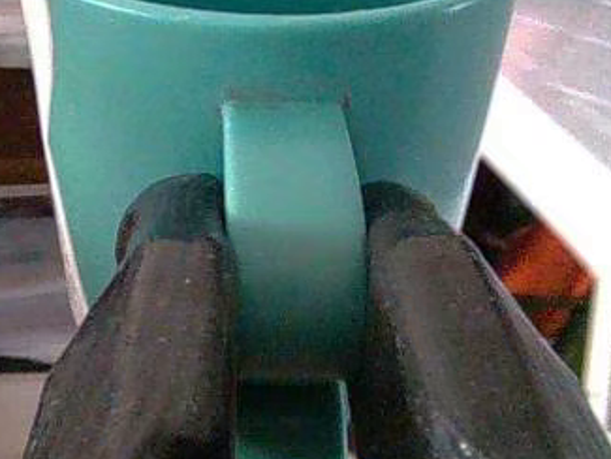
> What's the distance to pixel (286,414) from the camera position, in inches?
That's 3.5 inches.
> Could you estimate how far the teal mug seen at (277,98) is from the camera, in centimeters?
The teal mug seen at (277,98) sits about 9.0 centimeters away.
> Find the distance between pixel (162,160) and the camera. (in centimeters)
I'd estimate 9.7 centimeters.
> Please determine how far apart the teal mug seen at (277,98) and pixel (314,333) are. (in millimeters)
I'd say 29 millimeters.
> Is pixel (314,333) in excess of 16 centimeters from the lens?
No.
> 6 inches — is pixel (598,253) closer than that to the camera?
No.
